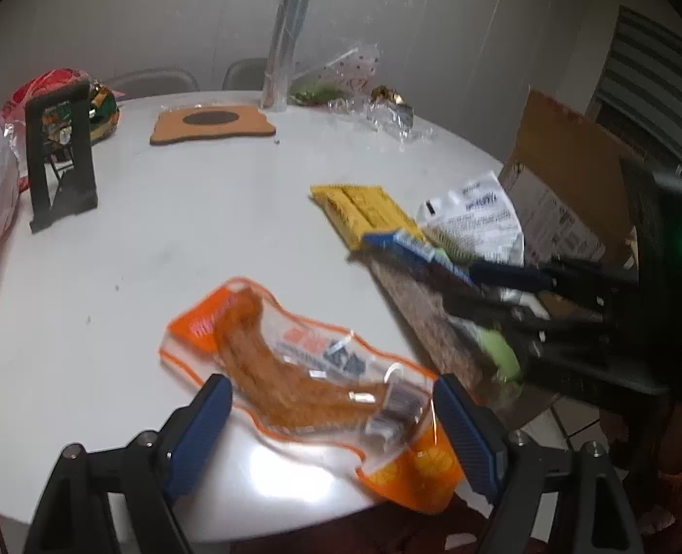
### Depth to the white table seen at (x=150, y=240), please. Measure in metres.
0.196

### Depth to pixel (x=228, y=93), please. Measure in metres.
0.594

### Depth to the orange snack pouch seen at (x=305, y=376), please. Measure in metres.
0.138

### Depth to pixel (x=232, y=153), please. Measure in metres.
0.329

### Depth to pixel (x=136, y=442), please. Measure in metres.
0.063

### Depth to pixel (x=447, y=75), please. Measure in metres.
1.162

